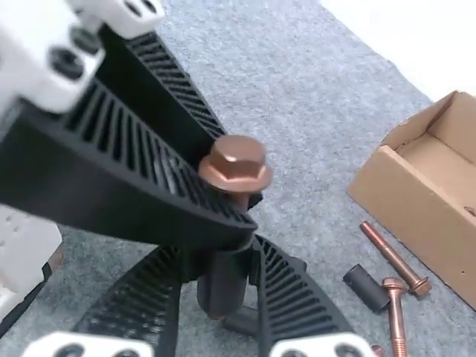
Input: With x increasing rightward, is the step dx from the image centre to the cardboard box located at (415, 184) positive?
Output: Yes
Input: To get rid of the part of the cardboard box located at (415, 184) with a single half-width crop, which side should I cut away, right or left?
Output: Right
